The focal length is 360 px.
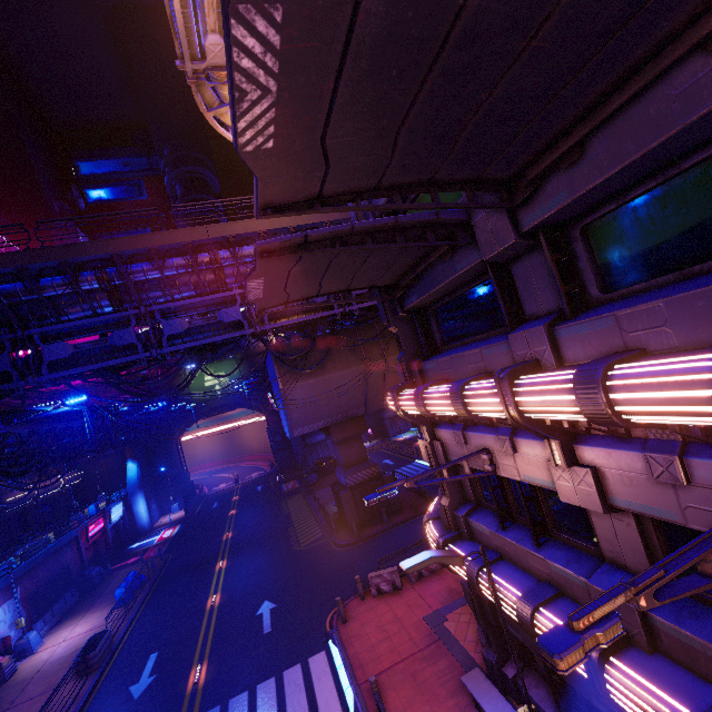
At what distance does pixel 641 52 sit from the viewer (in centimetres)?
360

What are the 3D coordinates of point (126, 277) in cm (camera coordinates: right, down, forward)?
(-1068, -365, 1655)

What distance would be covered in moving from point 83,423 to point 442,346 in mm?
22035

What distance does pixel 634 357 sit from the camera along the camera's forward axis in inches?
180

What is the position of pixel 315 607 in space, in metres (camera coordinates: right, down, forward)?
(-2.02, 12.52, 17.69)

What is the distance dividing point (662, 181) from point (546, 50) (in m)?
2.47

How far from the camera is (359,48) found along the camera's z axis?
2.78 meters

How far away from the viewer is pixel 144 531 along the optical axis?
40.4 meters

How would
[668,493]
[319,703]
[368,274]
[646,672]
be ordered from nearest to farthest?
1. [668,493]
2. [646,672]
3. [368,274]
4. [319,703]

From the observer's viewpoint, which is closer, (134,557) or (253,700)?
(253,700)

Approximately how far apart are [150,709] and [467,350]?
18.8 metres

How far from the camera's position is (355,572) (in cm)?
1988

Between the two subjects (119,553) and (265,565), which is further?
(119,553)

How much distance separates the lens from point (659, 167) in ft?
14.4

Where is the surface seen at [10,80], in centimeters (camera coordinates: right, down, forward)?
(-5033, -4012, 5188)

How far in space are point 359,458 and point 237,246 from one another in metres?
16.9

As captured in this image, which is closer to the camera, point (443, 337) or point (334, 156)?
point (334, 156)

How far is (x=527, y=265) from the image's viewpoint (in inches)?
259

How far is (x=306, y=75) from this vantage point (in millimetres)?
2850

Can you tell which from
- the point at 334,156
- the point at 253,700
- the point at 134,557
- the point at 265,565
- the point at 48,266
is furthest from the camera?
the point at 134,557

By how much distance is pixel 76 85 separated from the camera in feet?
188

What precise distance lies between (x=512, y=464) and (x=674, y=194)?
18.2 ft

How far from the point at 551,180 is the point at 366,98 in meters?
3.42
